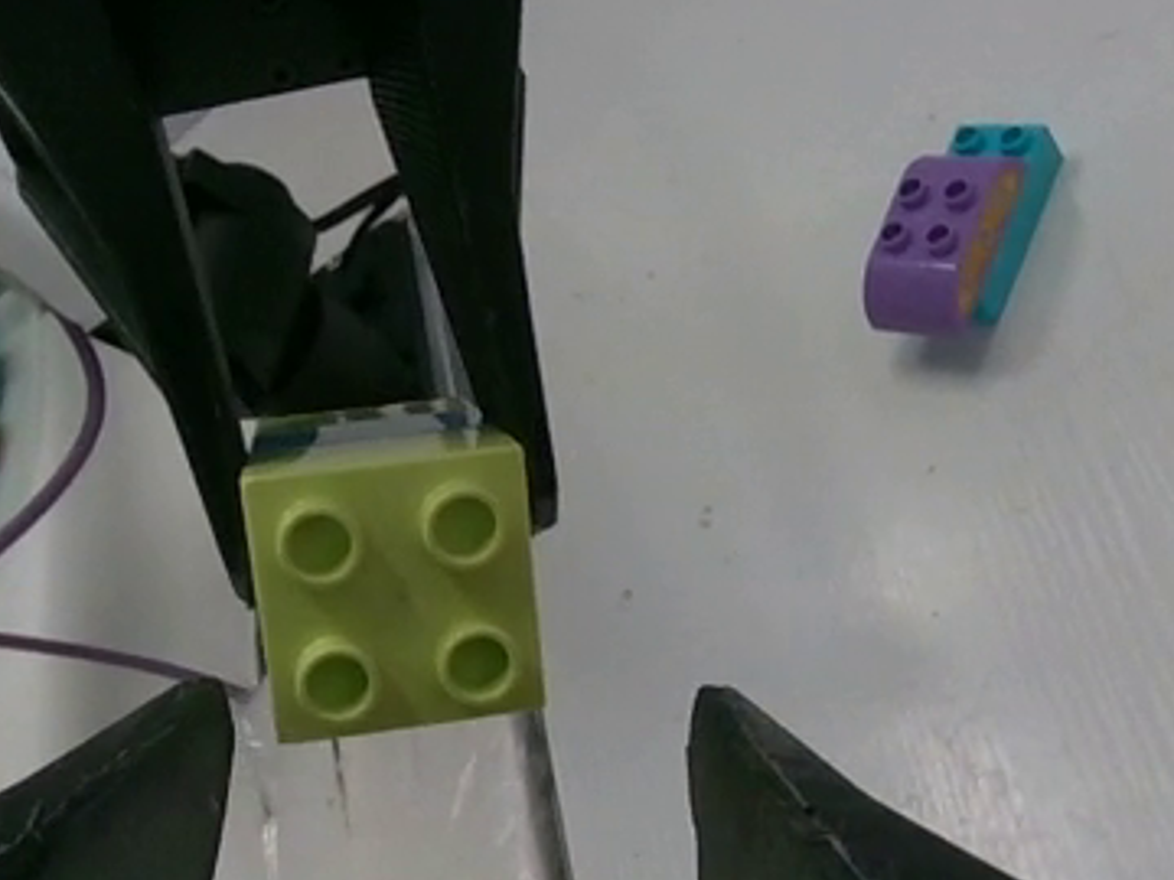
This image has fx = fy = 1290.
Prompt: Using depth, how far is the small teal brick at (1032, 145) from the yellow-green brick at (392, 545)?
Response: 349 mm.

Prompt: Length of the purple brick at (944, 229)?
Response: 58 mm.

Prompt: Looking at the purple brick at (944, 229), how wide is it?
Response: 34 mm.

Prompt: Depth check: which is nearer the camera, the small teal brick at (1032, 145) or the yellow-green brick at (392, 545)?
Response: The yellow-green brick.

